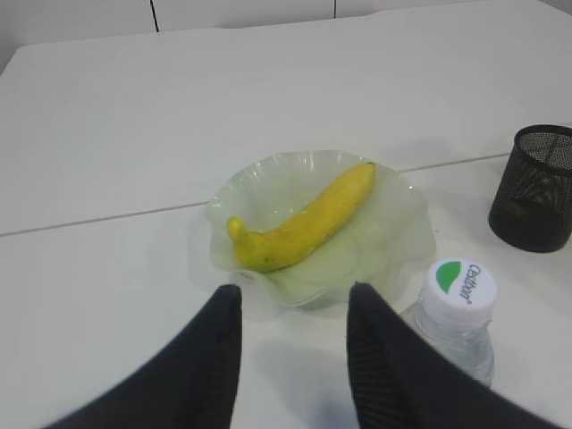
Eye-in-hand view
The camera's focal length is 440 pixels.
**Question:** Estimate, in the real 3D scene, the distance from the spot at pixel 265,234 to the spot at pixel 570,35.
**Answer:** In the real scene, the spot at pixel 265,234 and the spot at pixel 570,35 are separated by 0.840 m, point to point.

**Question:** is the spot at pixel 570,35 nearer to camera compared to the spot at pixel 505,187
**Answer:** No.

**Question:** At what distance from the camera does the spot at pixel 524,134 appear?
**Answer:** The range from the camera to the spot at pixel 524,134 is 0.441 m.

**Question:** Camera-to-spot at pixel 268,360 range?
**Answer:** Measured from the camera, the spot at pixel 268,360 is 0.365 m away.

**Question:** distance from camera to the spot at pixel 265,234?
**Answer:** The camera sees the spot at pixel 265,234 at a depth of 0.412 m.

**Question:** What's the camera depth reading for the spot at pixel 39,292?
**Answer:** The spot at pixel 39,292 lies at roughly 0.427 m from the camera.

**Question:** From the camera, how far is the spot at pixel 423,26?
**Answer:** From where the picture was taken, the spot at pixel 423,26 is about 0.945 m away.

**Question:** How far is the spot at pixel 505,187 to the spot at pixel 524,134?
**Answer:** As the crow flies, the spot at pixel 505,187 to the spot at pixel 524,134 is 0.055 m.

